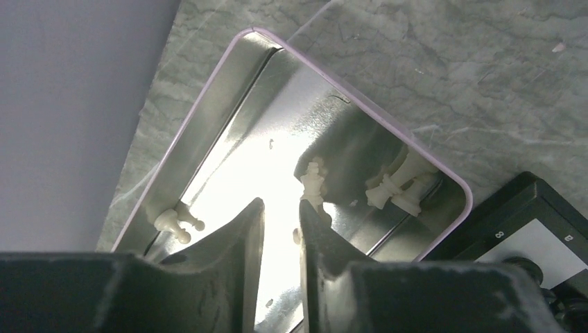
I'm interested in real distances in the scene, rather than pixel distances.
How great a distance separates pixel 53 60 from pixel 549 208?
0.822ft

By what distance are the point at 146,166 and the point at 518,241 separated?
0.218 metres

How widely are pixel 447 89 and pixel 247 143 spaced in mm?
111

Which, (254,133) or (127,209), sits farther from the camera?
(127,209)

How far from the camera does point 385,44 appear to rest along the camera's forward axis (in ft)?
0.493

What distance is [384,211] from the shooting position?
167mm

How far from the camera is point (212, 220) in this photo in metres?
0.199

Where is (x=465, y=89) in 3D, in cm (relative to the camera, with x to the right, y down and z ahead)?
(8.5, -3.9, 14.6)

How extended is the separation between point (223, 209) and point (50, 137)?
0.356 ft

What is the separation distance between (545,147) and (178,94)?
20.1cm

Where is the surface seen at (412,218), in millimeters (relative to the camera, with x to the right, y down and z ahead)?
(62, 26, 155)

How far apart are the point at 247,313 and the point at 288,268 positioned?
3.27 inches

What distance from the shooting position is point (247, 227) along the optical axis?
10.5 centimetres

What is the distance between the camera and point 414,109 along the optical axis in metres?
0.154

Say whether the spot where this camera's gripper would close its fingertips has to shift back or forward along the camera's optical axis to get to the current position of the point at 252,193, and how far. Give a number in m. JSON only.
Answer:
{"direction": "forward", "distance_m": 0.037}

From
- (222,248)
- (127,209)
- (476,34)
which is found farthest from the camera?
(127,209)

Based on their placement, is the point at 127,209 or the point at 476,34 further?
the point at 127,209

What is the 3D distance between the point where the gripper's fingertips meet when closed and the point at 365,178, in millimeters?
50

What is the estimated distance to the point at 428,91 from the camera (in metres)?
0.150

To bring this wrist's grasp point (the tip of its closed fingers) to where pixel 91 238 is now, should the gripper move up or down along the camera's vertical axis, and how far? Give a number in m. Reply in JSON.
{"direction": "down", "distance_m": 0.039}

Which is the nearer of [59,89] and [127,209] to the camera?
[59,89]

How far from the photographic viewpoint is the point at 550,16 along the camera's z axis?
13.2 centimetres

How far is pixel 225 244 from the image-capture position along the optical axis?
8.8cm

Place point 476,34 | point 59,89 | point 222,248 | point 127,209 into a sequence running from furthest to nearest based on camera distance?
point 127,209
point 59,89
point 476,34
point 222,248

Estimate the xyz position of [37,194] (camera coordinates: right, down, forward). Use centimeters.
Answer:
(-16.0, 1.6, 18.5)

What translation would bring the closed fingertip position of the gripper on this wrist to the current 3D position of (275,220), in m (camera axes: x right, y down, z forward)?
(-0.005, 0.015, 0.038)

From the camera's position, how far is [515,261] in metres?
0.139
